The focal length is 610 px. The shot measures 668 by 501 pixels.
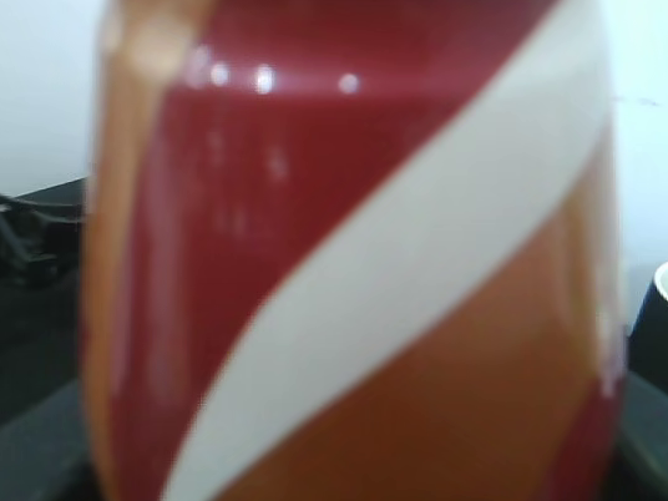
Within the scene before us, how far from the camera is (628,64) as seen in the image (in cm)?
42.8

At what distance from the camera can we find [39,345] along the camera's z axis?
15.79 inches

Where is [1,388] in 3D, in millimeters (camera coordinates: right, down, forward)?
(-190, 78, 368)

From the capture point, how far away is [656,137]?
445 mm

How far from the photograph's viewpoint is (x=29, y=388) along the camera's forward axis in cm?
36.7

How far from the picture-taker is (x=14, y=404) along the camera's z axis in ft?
1.169

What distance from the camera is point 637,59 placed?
16.75 inches

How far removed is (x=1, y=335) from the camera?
0.413m

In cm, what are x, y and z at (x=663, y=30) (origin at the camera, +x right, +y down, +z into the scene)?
(23.1, -15.4, 41.4)

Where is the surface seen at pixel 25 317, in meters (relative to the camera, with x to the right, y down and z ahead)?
(-0.208, 0.044, 0.429)

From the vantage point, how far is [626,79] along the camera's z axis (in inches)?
17.02

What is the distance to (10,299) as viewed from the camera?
44.9 cm
